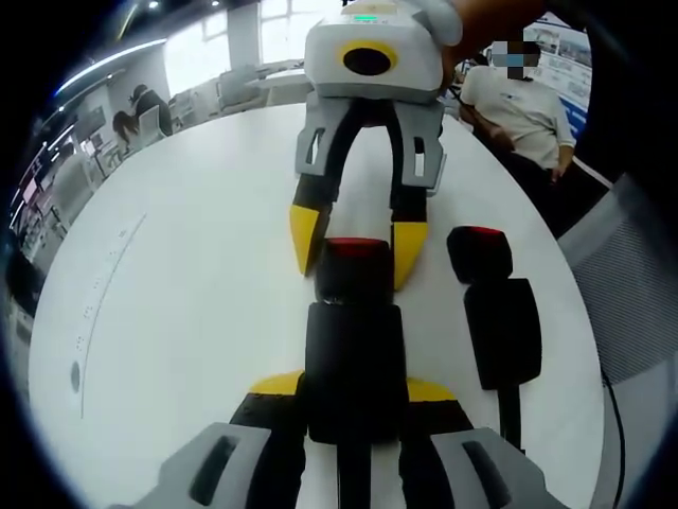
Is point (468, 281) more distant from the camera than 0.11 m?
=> yes
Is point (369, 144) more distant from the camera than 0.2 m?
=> yes
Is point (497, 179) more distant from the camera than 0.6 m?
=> no
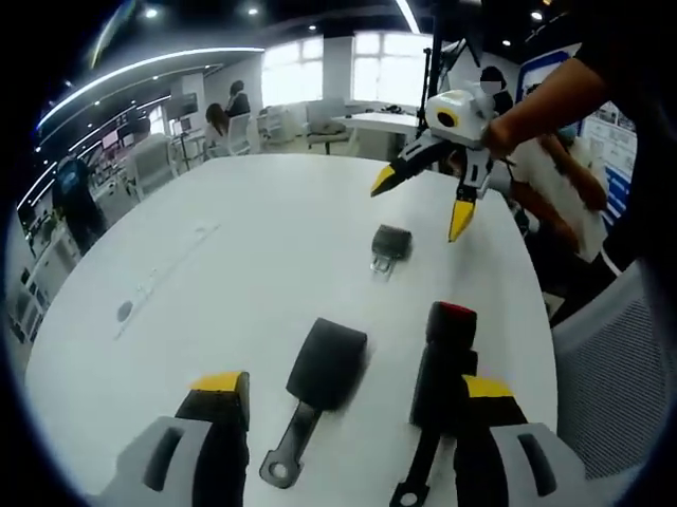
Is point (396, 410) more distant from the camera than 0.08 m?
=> yes
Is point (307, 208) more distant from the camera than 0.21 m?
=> yes
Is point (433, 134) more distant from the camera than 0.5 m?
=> no
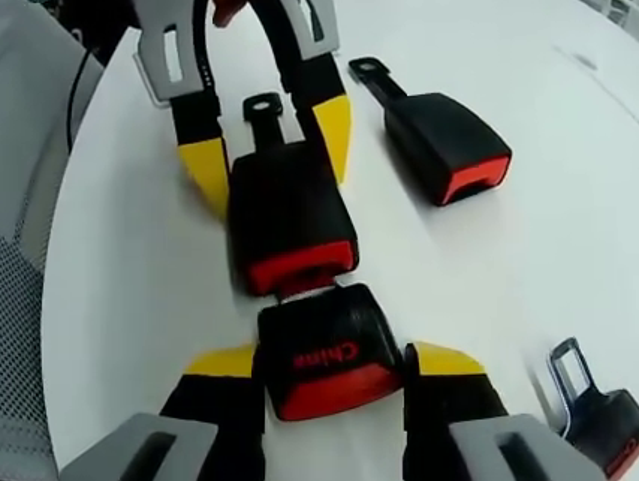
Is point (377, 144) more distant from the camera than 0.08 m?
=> yes
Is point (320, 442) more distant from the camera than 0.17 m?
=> no
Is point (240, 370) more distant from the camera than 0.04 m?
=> yes
